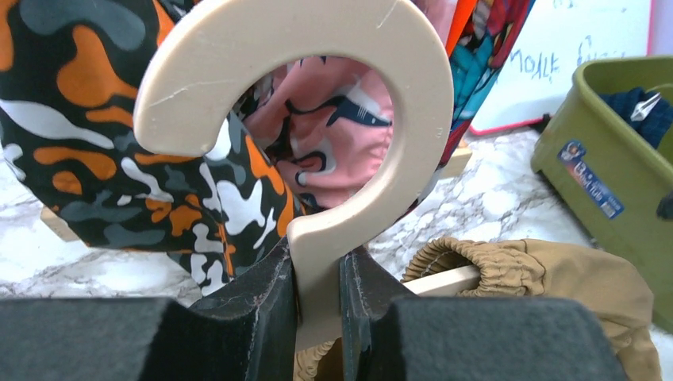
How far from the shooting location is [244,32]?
0.067 meters

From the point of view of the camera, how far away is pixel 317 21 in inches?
2.74

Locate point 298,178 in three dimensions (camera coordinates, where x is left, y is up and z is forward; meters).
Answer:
(0.045, 0.017, 0.376)

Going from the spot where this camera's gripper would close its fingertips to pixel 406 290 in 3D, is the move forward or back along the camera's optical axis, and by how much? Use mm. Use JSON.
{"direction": "back", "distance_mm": 66}

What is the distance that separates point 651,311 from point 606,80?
466 millimetres

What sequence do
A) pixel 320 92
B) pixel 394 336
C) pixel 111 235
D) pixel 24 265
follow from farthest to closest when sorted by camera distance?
pixel 24 265 > pixel 320 92 > pixel 111 235 > pixel 394 336

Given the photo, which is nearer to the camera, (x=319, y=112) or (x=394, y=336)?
(x=394, y=336)

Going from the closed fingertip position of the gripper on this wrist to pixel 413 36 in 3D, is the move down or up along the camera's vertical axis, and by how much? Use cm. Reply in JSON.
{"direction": "up", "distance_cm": 5.4}

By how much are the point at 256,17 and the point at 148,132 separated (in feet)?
0.111

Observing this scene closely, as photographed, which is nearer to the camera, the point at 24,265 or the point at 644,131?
the point at 24,265

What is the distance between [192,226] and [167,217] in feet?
0.073

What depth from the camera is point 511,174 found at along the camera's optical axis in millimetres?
579

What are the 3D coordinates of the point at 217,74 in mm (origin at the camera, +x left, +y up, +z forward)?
(25, 25, 71)

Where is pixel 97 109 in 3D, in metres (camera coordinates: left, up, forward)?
(0.132, 0.046, 0.185)

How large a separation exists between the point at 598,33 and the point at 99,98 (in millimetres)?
795

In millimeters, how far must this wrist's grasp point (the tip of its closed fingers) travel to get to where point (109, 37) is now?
140

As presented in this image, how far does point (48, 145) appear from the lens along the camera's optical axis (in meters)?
0.190

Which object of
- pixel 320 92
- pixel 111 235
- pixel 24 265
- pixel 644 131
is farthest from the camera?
pixel 644 131

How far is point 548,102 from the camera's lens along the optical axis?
634 mm

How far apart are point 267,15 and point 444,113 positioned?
0.051m

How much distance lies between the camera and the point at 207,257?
0.300m

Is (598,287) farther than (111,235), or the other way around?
(111,235)

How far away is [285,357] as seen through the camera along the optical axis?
0.301 feet

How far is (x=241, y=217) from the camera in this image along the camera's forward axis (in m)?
0.231

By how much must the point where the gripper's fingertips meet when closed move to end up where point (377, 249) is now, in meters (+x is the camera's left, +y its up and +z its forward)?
(-0.058, -0.056, 0.317)

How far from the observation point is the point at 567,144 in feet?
1.641

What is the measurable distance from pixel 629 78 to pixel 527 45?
0.531 ft
